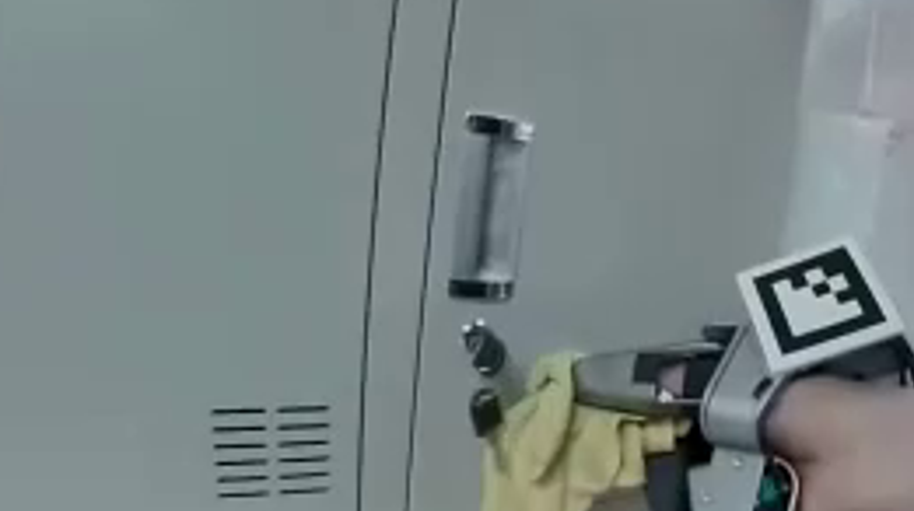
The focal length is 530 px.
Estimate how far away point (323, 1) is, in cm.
23.9
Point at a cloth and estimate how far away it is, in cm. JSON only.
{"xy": [555, 456], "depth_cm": 30.6}
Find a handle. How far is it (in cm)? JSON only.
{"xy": [492, 176], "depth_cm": 29.7}
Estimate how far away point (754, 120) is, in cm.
36.5
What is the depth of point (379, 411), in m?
0.307
